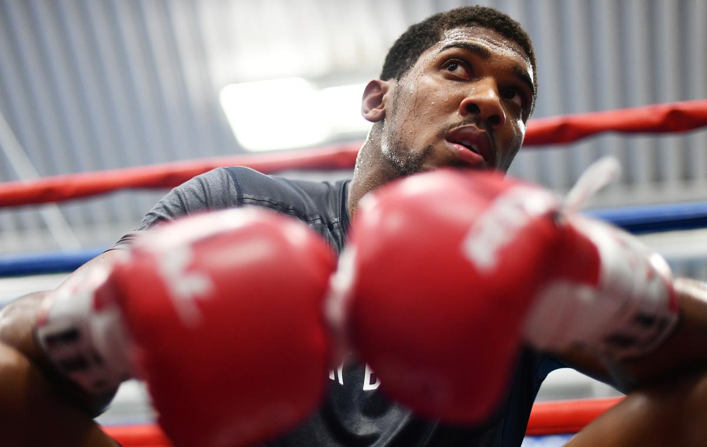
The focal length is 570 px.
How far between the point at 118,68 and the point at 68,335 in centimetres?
284

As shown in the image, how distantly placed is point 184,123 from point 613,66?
226 centimetres

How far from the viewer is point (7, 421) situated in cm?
55

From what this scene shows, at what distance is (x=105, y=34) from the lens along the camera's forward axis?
9.48 feet

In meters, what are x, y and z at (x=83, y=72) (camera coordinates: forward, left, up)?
(3.05, 1.43, 0.80)

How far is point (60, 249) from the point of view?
3.65 m

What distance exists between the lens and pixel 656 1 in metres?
2.64

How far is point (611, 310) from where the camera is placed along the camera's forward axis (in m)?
0.50

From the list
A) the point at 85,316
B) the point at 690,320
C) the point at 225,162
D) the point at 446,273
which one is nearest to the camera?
the point at 446,273

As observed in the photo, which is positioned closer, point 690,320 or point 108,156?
point 690,320

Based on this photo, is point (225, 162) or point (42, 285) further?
point (42, 285)

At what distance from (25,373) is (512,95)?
2.93ft

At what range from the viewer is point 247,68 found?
9.73 ft

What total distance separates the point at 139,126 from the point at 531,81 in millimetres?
2647

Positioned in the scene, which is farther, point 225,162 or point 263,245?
point 225,162

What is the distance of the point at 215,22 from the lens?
2820 millimetres

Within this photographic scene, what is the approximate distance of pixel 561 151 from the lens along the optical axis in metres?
3.18

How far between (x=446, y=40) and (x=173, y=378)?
2.91ft

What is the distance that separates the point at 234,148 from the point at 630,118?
2361 mm

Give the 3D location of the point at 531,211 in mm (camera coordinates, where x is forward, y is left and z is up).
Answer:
(454, -141, 10)

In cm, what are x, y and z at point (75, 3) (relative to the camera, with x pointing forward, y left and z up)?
(279, 135, 107)

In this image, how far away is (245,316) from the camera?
41 cm

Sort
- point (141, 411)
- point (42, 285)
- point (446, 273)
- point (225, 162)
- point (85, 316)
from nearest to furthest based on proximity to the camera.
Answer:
point (446, 273)
point (85, 316)
point (225, 162)
point (42, 285)
point (141, 411)
